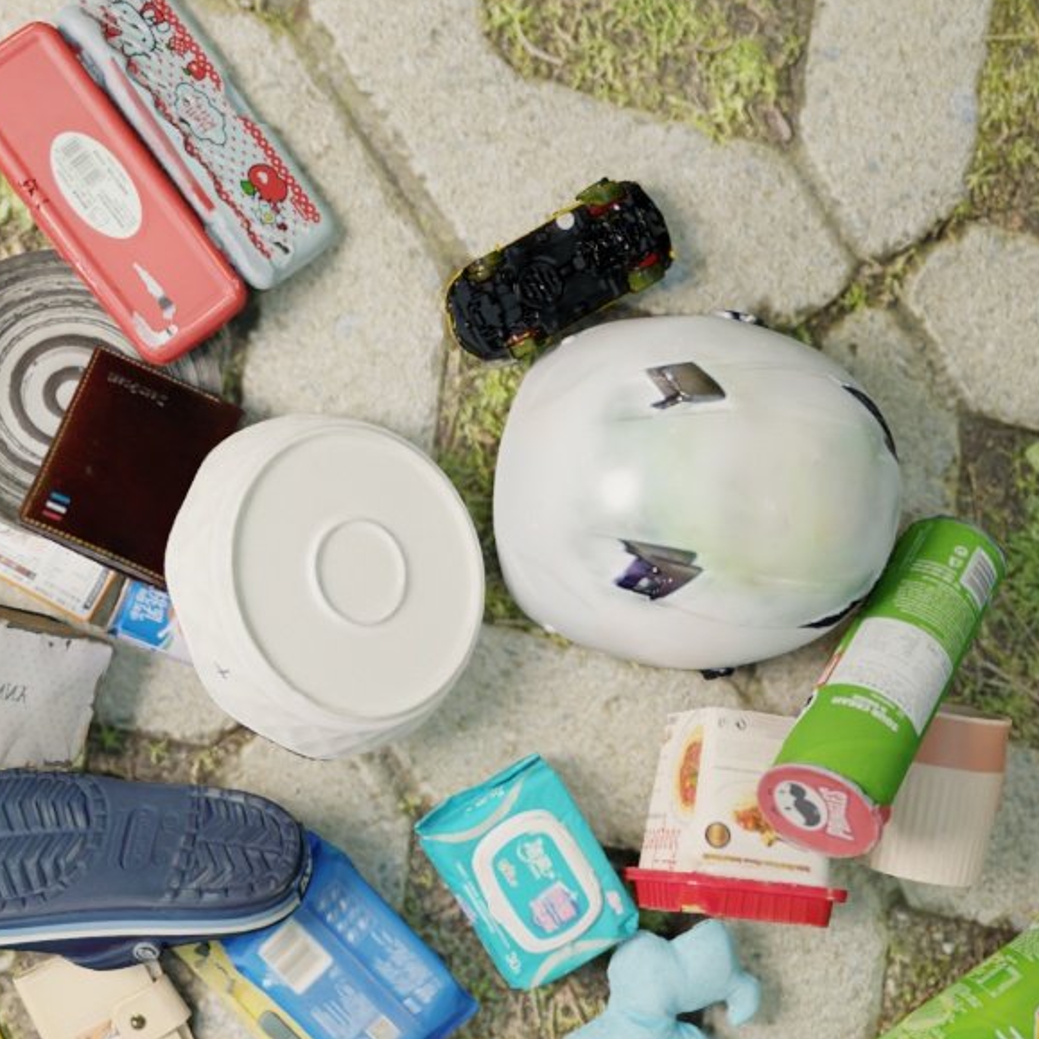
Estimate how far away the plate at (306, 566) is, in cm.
95.3
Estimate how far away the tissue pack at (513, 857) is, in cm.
101.8
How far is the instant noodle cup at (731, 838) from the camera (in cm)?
101.2
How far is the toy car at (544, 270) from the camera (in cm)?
100.5
